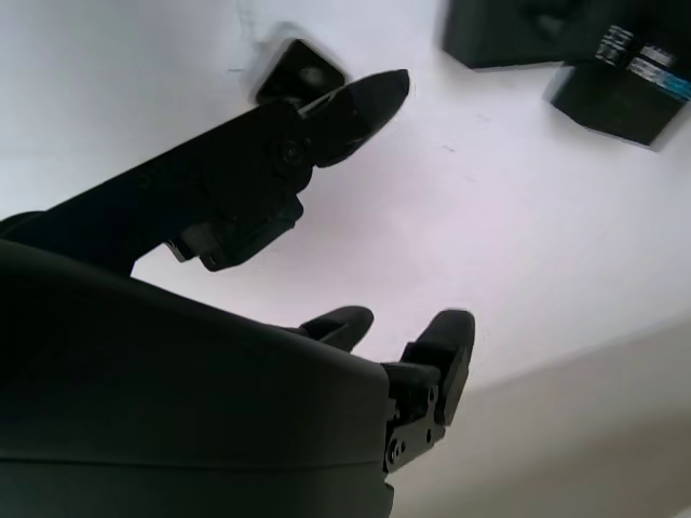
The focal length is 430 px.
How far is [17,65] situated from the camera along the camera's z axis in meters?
0.183

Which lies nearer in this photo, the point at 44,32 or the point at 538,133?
the point at 44,32

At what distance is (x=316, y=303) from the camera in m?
0.329

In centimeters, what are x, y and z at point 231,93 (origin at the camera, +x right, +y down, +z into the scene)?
(-6.3, -8.5, 21.5)

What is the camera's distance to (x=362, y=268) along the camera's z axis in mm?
321

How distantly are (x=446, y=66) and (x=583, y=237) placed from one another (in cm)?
22.6

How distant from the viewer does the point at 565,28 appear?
219mm

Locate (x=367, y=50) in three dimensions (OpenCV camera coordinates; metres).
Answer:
(0.007, -0.108, 0.218)

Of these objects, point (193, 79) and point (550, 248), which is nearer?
point (193, 79)

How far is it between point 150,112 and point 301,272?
14.1 cm

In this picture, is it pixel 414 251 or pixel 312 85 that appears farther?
pixel 414 251

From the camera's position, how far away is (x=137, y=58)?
0.193 m

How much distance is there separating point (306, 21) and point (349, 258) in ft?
0.515

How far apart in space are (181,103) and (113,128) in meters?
0.036

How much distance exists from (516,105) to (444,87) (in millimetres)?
56

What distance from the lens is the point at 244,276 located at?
29.3 centimetres

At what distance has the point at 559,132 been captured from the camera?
0.291 meters

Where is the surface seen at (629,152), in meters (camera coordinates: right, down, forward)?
(0.218, -0.085, 0.333)

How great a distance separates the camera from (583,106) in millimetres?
272

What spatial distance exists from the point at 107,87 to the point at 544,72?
24.5 cm

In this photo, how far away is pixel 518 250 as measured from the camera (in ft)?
1.184
